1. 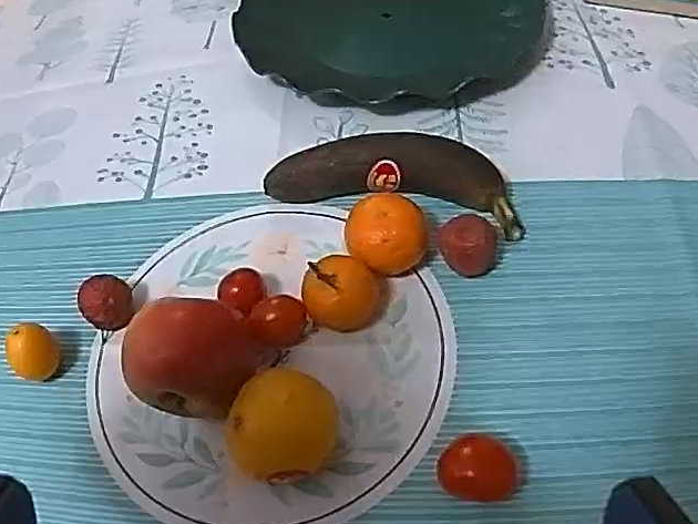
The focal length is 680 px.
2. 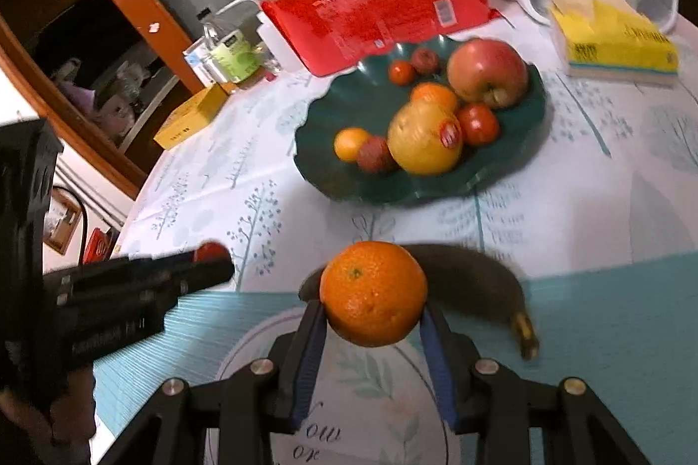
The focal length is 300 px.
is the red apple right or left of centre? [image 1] Left.
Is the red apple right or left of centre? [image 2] Right.
